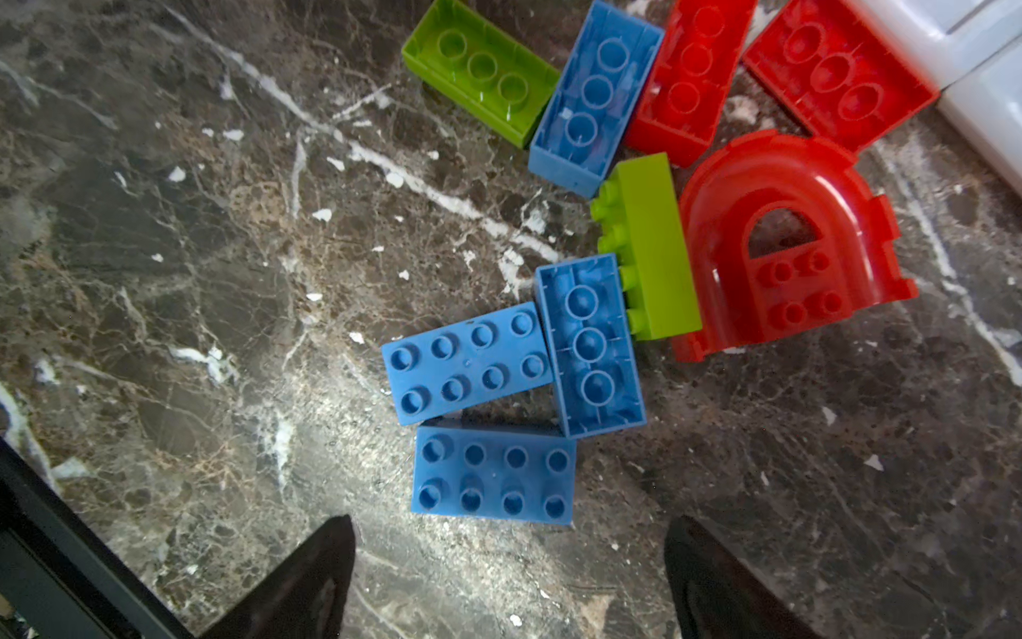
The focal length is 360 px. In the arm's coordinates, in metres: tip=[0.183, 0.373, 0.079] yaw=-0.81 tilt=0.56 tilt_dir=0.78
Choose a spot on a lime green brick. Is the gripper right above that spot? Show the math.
Lime green brick: pixel (455, 51)
Going straight down, the gripper lands at: (504, 478)
Gap right in the picture ≈ -0.021 m
Gap up in the picture ≈ 0.171 m
Picture right, in the arm's axes = (cos(yaw), sin(yaw)) = (cos(-0.81), sin(-0.81)) = (0.689, -0.724)
Picture up, in the arm's axes = (-sin(yaw), cos(yaw)) = (0.724, 0.689)
Move = gap right · picture right + gap up · picture up = -0.021 · (0.689, -0.724) + 0.171 · (0.724, 0.689) = (0.109, 0.133) m
New position = tip + move = (0.183, 0.373) + (0.109, 0.133) = (0.292, 0.506) m
Distance to move = √(0.109² + 0.133²) = 0.172 m
Lined up (within 0.02 m)? 0.172 ≥ 0.02, so no
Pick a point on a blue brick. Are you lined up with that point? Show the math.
Blue brick: pixel (587, 116)
Going straight down, the gripper lands at: (504, 478)
Gap right in the picture ≈ 0.034 m
Gap up in the picture ≈ 0.136 m
Picture right, in the arm's axes = (cos(yaw), sin(yaw)) = (cos(-0.81), sin(-0.81)) = (0.689, -0.724)
Picture up, in the arm's axes = (-sin(yaw), cos(yaw)) = (0.724, 0.689)
Move = gap right · picture right + gap up · picture up = 0.034 · (0.689, -0.724) + 0.136 · (0.724, 0.689) = (0.122, 0.069) m
New position = tip + move = (0.183, 0.373) + (0.122, 0.069) = (0.305, 0.442) m
Distance to move = √(0.122² + 0.069²) = 0.140 m
Lined up (within 0.02 m)? 0.140 ≥ 0.02, so no
